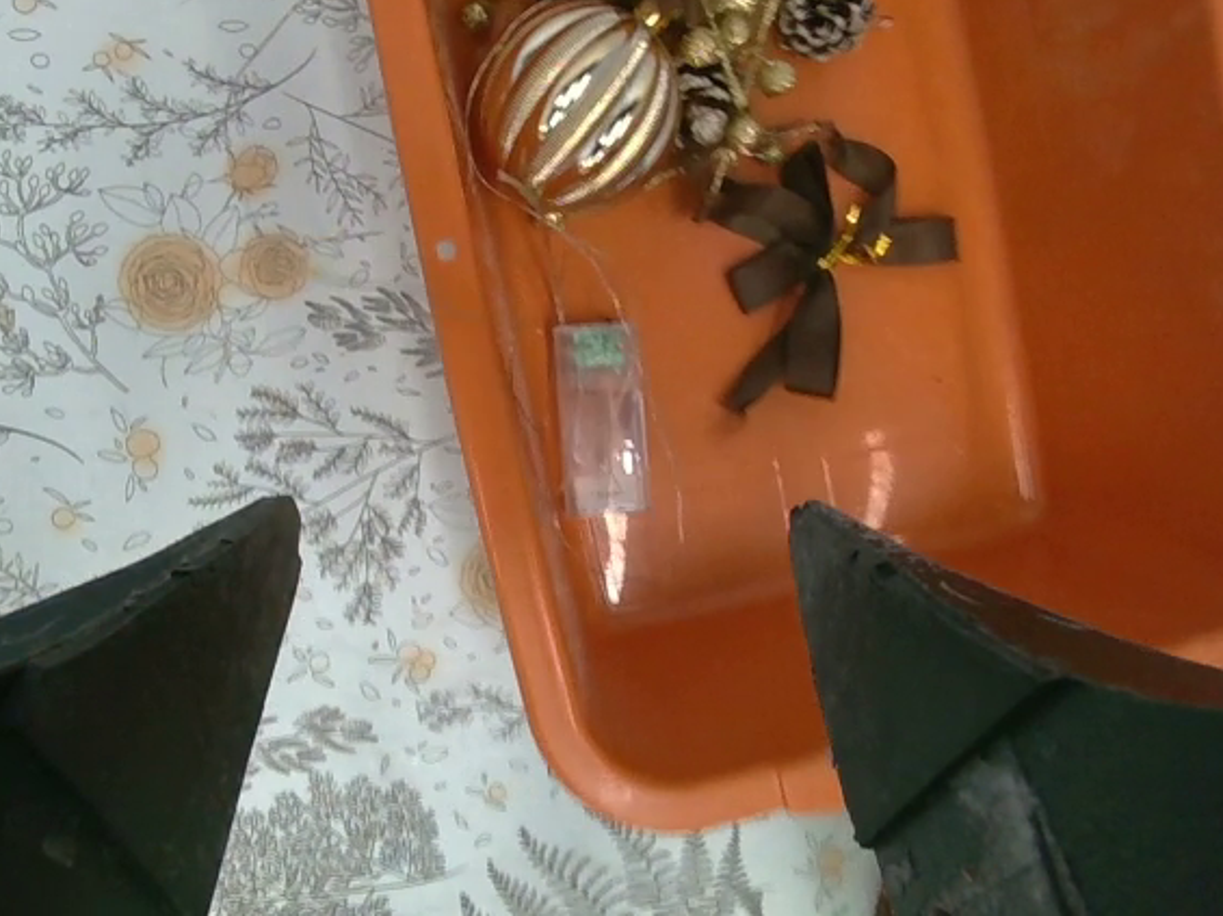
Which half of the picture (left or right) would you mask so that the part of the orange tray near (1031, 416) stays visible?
left
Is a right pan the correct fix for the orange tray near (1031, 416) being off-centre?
yes
